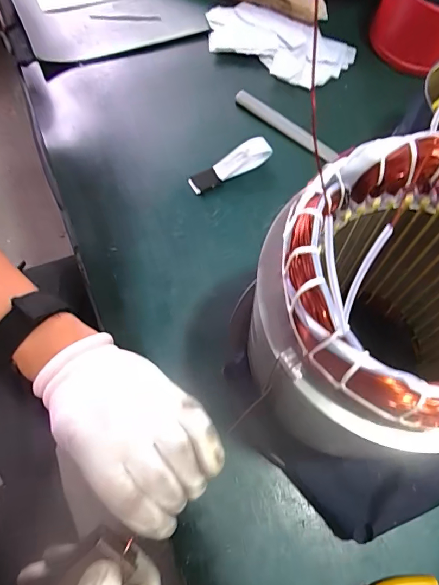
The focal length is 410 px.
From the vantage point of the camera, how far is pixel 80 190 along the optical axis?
0.408 metres

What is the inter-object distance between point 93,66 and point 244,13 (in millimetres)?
178

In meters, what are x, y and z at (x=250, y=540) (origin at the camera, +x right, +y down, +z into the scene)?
(0.024, 0.187, 0.278)

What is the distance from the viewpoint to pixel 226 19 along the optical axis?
0.493 metres

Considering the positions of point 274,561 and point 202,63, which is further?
point 202,63

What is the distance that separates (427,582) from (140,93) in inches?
19.89

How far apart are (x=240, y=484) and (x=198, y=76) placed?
408 mm

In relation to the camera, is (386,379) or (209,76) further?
(209,76)

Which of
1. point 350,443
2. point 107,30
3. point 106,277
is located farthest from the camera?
point 107,30

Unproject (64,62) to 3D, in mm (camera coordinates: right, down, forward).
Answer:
(-154, -226, 464)

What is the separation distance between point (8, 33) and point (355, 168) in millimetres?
440

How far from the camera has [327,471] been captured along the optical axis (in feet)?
0.896

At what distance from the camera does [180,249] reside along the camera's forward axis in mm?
376

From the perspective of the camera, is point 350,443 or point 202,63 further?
point 202,63

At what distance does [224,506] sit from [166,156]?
32.4cm

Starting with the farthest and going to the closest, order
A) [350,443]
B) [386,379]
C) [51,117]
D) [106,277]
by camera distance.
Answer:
[51,117] → [106,277] → [350,443] → [386,379]

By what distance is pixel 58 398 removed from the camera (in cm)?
27.9

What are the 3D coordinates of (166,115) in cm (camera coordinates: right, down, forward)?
(-5.0, -17.0, 44.0)

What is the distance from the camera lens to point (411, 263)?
10.58 inches

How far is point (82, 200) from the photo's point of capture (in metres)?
0.406

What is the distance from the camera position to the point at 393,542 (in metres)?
0.273

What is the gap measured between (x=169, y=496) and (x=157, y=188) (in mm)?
279

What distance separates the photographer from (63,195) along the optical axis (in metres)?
0.408
